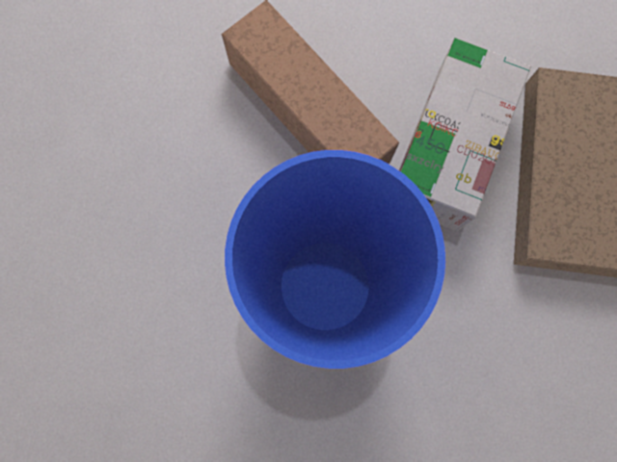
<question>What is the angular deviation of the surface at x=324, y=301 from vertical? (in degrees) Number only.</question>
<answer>90</answer>
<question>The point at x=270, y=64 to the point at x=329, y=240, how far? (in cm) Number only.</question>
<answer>11</answer>
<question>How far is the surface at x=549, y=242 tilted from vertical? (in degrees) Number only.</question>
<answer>90</answer>
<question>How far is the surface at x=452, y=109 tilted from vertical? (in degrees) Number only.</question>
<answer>90</answer>
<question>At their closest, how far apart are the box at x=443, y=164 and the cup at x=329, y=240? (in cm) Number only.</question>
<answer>3</answer>
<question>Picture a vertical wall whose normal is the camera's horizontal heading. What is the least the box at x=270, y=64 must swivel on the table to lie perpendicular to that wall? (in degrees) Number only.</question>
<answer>42</answer>
